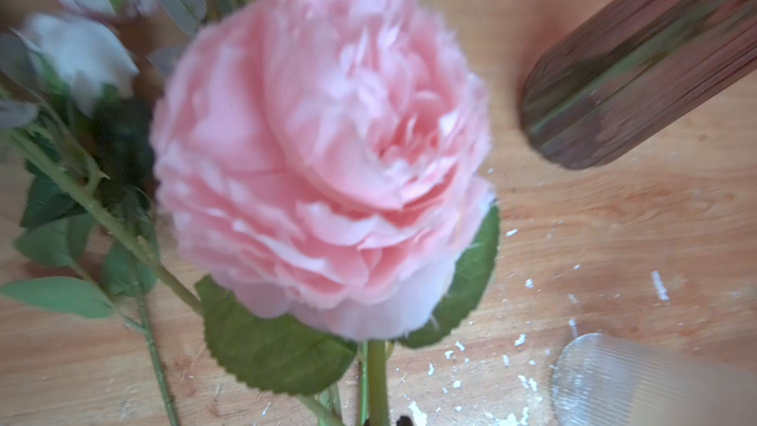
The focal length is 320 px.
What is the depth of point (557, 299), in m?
0.275
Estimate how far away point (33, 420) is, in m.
0.193
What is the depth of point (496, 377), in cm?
25.7
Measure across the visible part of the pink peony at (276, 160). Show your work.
Actual span ≈ 6.2 cm
Opposite edges: (157, 160), (482, 160)
Span in pixels = 482 - 157 = 325 px
